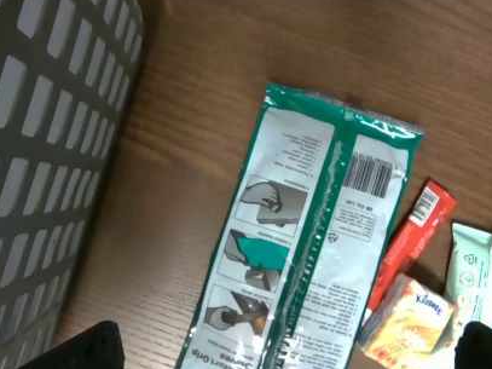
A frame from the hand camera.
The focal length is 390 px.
Does the extended centerline of the gripper come within 0.9 inches of the green packet at (326, 167)? Yes or no?
=> no
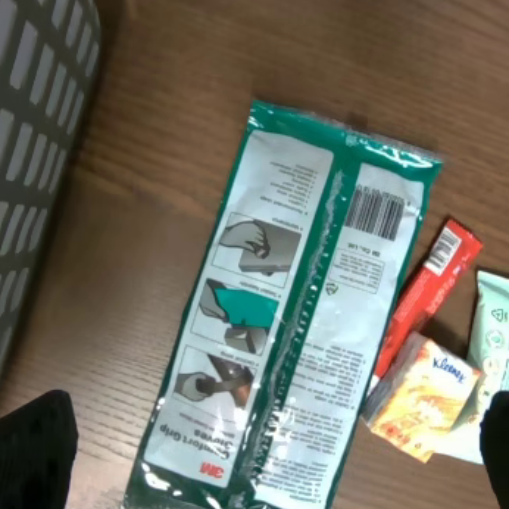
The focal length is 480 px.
Does the extended centerline of the gripper come within 1 inch of the green packet at (324, 203)? Yes or no?
=> no
